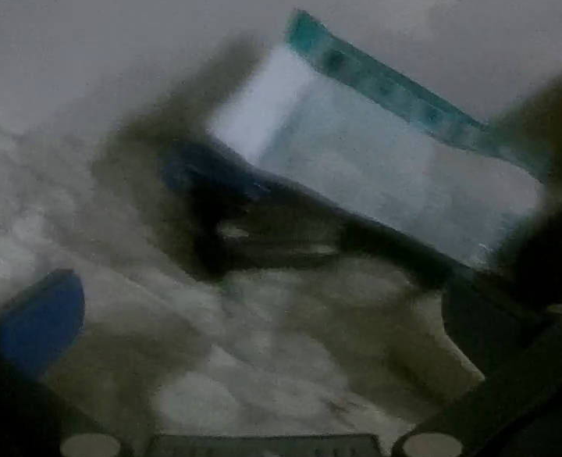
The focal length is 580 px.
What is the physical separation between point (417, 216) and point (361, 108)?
0.124 ft

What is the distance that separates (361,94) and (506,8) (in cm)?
11.4

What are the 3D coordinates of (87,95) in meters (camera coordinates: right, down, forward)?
(-0.086, -0.058, 0.242)

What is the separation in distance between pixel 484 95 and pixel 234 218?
143mm

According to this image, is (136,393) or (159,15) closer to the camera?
(136,393)

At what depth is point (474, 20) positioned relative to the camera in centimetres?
24.0

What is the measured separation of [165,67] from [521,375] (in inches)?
7.99

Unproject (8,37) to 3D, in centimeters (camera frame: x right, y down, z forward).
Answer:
(-12.0, -8.2, 22.6)

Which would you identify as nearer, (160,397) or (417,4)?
(160,397)

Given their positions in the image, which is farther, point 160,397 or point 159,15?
point 159,15

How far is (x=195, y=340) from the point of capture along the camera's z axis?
162mm

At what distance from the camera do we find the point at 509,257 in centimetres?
17.7

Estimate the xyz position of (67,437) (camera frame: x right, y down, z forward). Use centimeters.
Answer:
(-2.8, 2.8, 7.0)

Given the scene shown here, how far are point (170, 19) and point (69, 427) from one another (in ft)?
0.646

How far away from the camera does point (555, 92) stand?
0.259m

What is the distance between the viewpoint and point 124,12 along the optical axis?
0.746ft

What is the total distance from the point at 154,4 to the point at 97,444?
0.202m

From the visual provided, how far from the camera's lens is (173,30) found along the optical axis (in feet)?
0.765

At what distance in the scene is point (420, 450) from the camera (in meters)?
0.067

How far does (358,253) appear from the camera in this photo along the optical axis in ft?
0.613

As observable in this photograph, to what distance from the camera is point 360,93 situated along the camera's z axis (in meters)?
0.177
